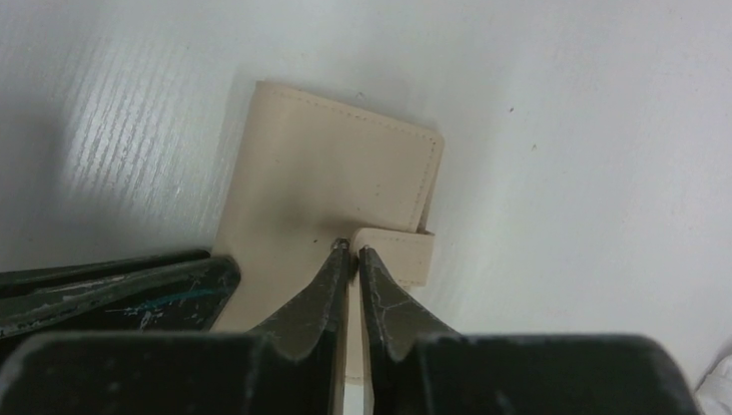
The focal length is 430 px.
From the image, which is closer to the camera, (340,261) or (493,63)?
(340,261)

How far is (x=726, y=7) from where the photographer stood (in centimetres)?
22.2

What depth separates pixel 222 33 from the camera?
0.511ft

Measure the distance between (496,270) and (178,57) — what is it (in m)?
0.160

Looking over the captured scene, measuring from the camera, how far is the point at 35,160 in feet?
0.471

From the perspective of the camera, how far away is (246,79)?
0.160 meters

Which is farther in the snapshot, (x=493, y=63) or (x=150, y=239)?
(x=493, y=63)

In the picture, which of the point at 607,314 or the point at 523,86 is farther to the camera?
the point at 607,314

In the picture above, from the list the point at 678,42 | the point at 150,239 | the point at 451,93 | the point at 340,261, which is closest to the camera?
the point at 340,261

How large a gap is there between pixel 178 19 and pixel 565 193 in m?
0.182

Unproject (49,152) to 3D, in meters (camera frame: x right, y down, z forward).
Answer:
(-0.108, -0.019, 0.144)

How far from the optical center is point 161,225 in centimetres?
15.8

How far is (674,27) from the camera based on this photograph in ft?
0.704

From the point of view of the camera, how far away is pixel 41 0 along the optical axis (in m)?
0.139

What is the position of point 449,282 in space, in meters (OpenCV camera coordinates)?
(0.037, 0.034, 0.196)

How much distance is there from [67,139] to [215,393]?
15.1 cm

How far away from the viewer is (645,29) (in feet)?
0.688

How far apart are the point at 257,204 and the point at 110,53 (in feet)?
0.236

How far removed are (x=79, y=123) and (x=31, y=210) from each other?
0.034 m

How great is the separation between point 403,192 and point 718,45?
19.2 centimetres

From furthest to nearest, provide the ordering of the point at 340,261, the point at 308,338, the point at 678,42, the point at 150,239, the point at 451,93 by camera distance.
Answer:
the point at 678,42, the point at 451,93, the point at 150,239, the point at 340,261, the point at 308,338

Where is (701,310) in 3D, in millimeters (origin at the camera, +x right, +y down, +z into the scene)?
(188, 58, 244)

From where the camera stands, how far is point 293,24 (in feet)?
0.534
